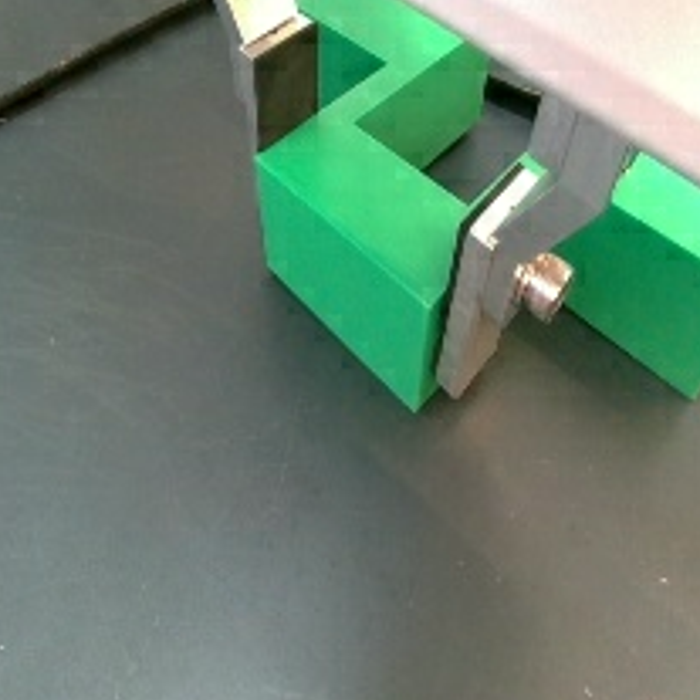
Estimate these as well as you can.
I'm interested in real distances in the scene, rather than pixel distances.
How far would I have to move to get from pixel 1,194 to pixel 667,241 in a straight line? 0.22 m
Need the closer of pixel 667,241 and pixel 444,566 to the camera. pixel 444,566
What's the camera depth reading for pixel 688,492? 0.13 m
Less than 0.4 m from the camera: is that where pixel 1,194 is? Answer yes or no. yes
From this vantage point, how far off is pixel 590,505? 0.13 m
